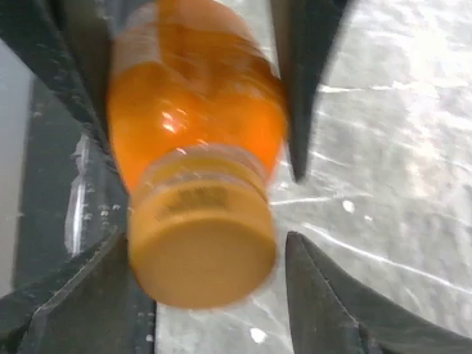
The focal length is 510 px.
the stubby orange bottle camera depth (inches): 5.7
